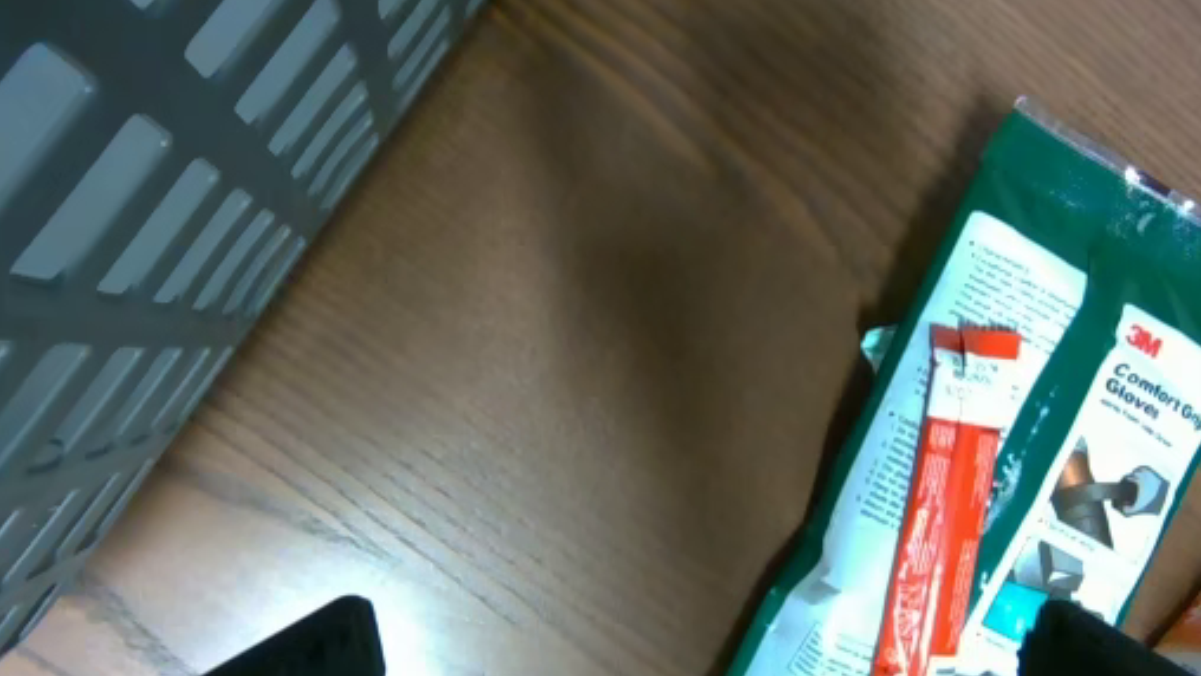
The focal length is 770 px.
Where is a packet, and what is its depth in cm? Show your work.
Position in the image: (970, 353)
Endpoints: (901, 532), (977, 547)
Size in pixels = sqrt((977 - 901)^2 + (547 - 532)^2) = 77 px
Actual size: about 2.8 cm
Depth = focal length * actual size / size in pixels = 770 * 2.8 / 77 = 28.0 cm
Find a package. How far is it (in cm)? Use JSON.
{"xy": [1086, 263], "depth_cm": 27.5}
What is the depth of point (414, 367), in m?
0.27
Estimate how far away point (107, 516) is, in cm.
22.3
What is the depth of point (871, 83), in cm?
30.9
